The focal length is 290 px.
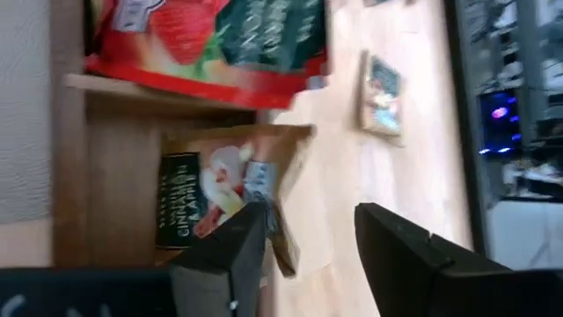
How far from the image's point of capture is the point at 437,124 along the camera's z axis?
344 mm

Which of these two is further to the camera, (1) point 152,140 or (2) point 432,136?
(2) point 432,136

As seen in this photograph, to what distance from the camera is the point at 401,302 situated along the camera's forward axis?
73 mm

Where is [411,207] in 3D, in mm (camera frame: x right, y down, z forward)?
(136, 51, 301)

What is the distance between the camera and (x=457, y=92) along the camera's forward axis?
354 millimetres

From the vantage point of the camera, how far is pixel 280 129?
11.8cm

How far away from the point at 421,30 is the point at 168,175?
0.327m

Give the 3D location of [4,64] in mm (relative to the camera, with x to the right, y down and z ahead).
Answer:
(-108, -37, 110)

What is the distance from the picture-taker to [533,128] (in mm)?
1957

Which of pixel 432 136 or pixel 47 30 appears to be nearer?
pixel 47 30

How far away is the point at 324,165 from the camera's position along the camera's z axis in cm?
22.0

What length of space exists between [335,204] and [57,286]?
205 mm

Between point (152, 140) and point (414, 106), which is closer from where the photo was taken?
point (152, 140)

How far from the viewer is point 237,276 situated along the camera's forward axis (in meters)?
0.064

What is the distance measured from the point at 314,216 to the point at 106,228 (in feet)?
0.439

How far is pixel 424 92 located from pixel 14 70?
34.6 centimetres

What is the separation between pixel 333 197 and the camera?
0.225 m
